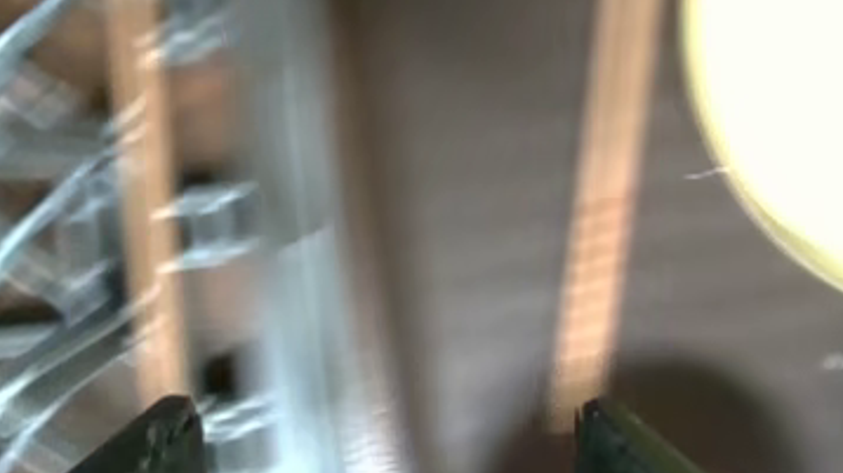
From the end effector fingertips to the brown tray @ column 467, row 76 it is 16cm.
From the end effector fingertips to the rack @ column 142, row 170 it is 14cm.
